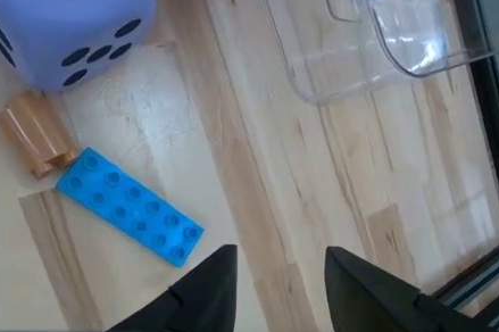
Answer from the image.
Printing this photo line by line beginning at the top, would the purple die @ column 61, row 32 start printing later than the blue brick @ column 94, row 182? no
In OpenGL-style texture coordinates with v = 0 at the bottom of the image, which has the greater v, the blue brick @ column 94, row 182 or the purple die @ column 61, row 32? the purple die
